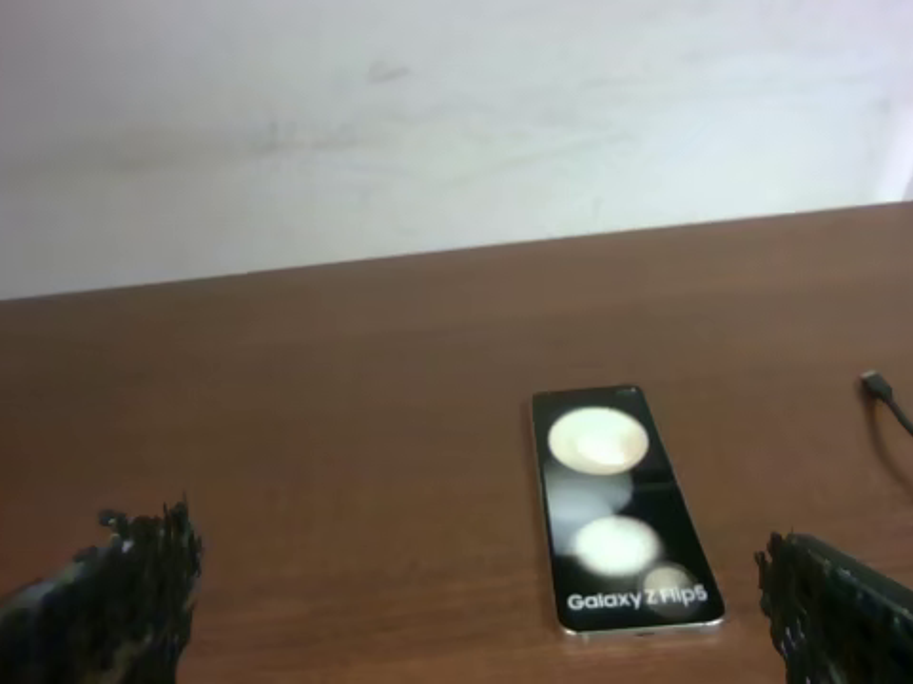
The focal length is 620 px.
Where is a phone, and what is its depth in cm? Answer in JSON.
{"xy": [636, 588], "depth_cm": 27.1}
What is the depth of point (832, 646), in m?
0.08
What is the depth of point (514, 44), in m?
0.52
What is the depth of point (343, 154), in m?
0.56
